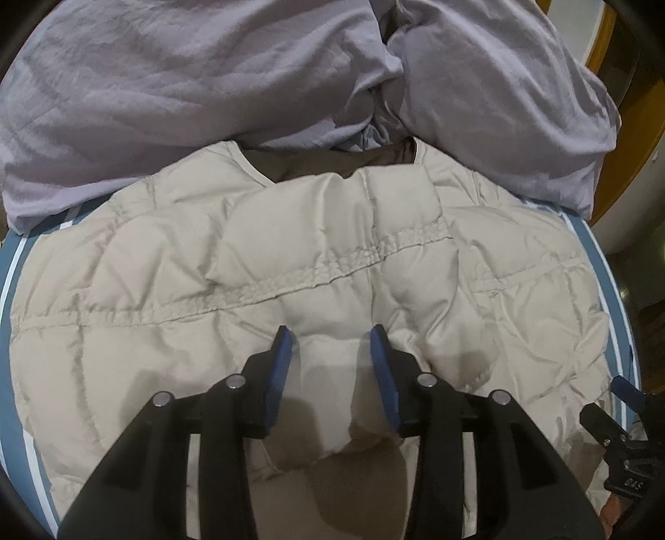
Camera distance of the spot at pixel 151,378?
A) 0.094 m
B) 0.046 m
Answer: A)
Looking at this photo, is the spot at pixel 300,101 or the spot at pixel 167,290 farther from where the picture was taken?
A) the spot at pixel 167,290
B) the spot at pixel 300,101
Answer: B)
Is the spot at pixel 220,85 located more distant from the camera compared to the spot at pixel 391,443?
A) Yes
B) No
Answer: A)
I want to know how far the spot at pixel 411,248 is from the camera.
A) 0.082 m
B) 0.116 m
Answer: B)
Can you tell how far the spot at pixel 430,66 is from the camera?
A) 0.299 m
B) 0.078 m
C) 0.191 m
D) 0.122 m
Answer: C)
